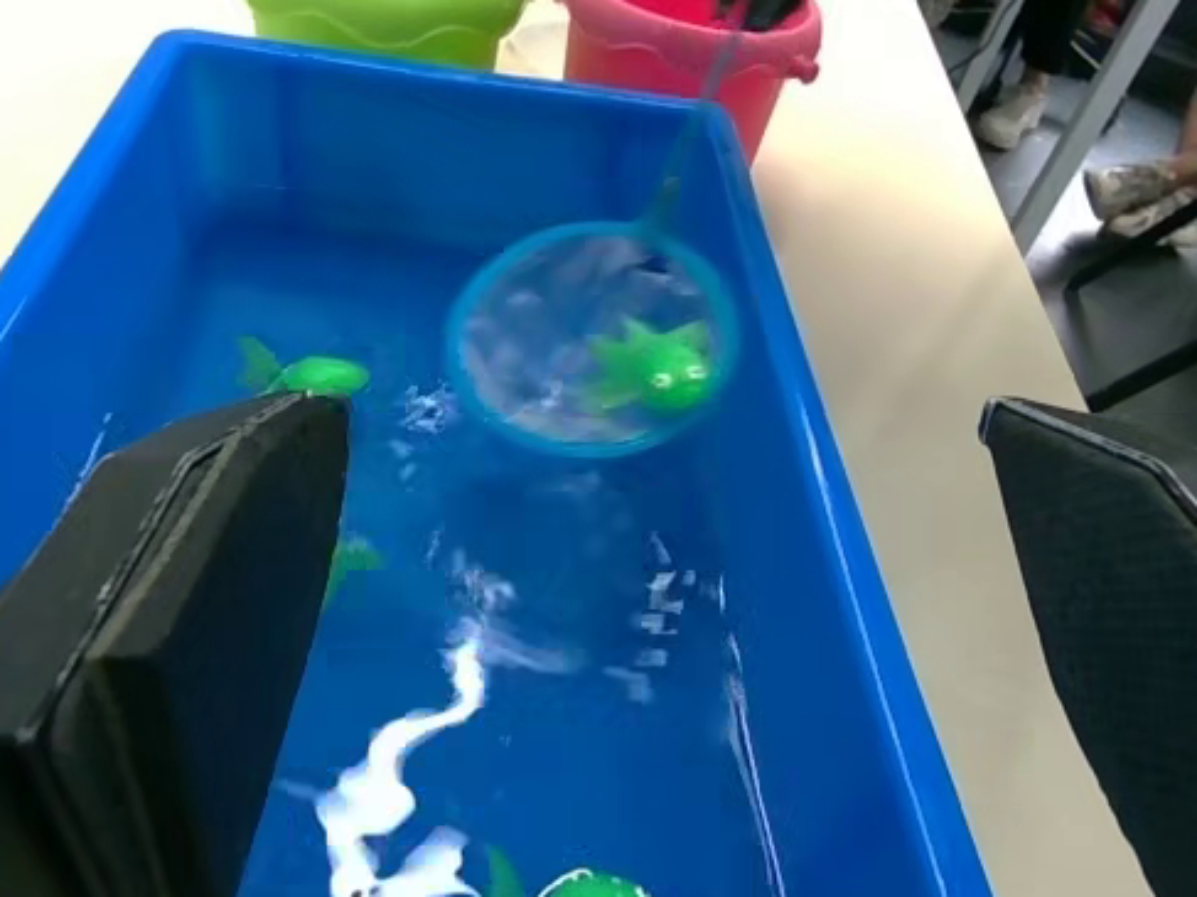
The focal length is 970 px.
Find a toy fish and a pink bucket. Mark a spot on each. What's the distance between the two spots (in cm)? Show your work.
Toy fish: at (659, 372), depth ≈ 26.5 cm
Pink bucket: at (650, 43), depth ≈ 33.8 cm
Difference in the image plane ≈ 11.6 cm
Depth difference = 33.8 − 26.5 = 7.3 cm
Distance = √(difference in the image plane² + depth difference²) = √(11.6² + 7.3²) = 13.7 cm
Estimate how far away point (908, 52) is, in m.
0.65
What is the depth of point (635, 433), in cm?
26.0
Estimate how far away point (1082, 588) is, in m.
0.08
